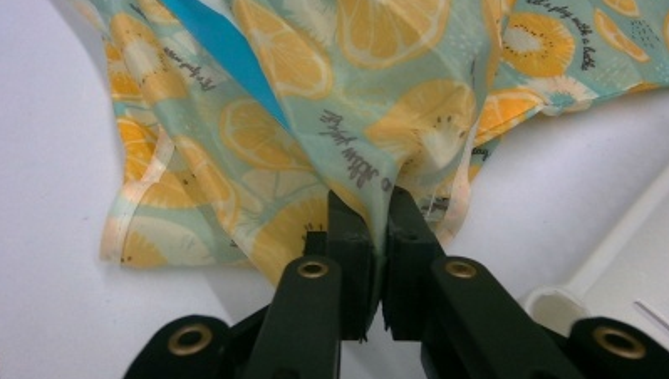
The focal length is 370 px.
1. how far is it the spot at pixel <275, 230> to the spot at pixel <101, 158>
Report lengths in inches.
3.5
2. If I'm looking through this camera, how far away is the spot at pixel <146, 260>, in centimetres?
11.8
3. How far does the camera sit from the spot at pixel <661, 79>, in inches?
6.5
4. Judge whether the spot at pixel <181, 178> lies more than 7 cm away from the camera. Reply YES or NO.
YES.
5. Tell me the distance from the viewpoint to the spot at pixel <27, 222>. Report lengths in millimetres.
127
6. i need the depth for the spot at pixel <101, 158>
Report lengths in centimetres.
14.3
